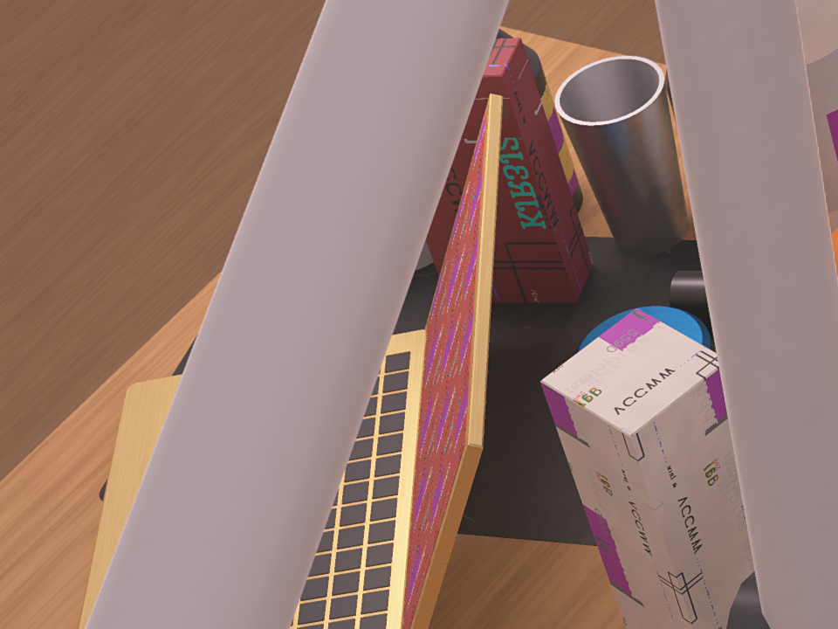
> distance from camera to the cup @ (628, 150) in m?
1.78 m
> delta depth the spot at (631, 122) vs the spot at (744, 78) in m?
0.55 m
> How far is the spot at (559, 151) from me, looking through this camera in m?
1.87 m
> Which is the more faraway one, the spot at (828, 178) or the spot at (643, 494)?
the spot at (828, 178)
> Find the distance between the spot at (619, 49) and the camera. (in m)
3.29 m
> How far away does the spot at (426, 491) sit from the point where this was shot in m?
1.63 m
